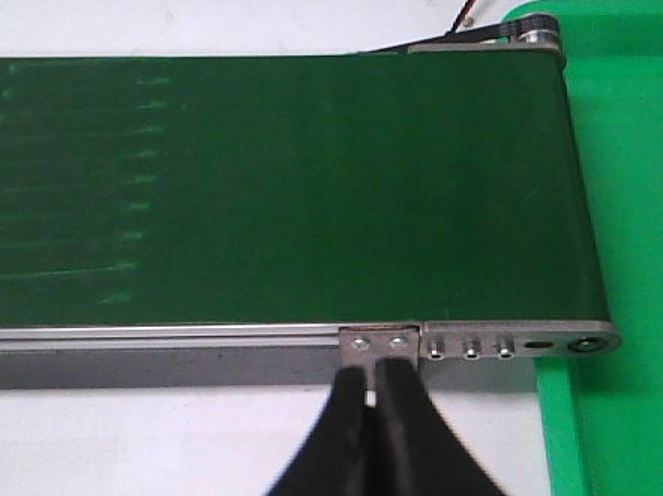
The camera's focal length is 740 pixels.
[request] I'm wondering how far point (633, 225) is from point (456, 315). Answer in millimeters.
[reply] About 149 millimeters.
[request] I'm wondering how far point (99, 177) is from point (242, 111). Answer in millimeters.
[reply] About 73 millimeters.
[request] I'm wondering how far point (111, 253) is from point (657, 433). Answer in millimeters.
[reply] About 257 millimeters.
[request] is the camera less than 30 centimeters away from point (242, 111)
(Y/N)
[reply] N.
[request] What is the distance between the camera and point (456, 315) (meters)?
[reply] About 0.299 meters.
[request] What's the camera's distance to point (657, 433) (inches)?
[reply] About 13.2 inches.
